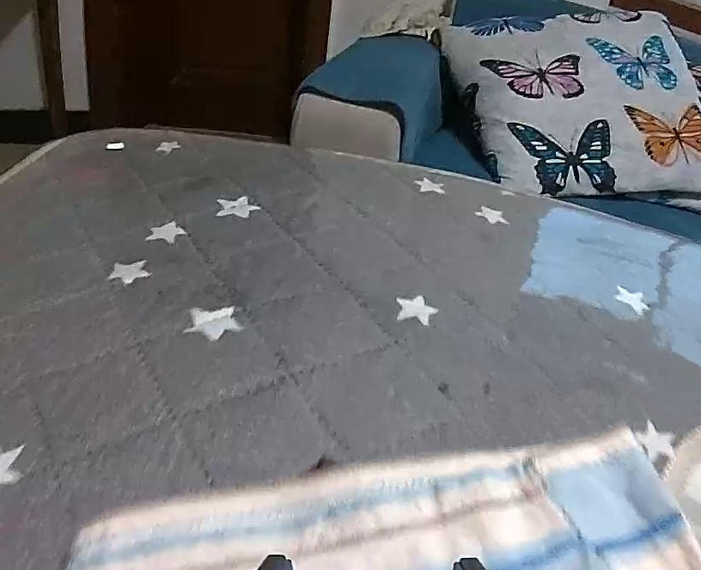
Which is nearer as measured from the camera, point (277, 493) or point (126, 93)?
point (277, 493)

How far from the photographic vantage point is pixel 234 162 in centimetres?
46.3

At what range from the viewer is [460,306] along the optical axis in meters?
0.33

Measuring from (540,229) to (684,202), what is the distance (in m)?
1.07

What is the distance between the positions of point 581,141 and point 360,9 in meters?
0.84

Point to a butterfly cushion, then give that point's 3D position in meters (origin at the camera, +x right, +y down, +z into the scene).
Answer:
(592, 105), at (0.502, -0.402, 1.272)

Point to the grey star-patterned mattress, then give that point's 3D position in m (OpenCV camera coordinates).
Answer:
[198,346], at (-0.069, 0.026, 0.287)

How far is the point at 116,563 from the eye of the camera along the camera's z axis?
164mm

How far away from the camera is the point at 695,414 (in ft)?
0.91

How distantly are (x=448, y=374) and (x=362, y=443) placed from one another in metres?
0.06

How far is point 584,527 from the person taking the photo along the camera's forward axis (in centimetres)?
18.6

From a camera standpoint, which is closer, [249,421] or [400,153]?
[249,421]

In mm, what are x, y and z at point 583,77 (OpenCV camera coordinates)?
(494, -472, 1294)

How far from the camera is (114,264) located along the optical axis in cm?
34.0

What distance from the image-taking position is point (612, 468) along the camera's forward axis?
0.672 feet

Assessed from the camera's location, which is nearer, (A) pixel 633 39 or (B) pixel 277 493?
(B) pixel 277 493

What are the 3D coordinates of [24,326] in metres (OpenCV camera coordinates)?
(-0.162, 0.014, 0.291)

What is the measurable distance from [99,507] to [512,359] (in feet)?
0.64

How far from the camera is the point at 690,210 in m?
1.30
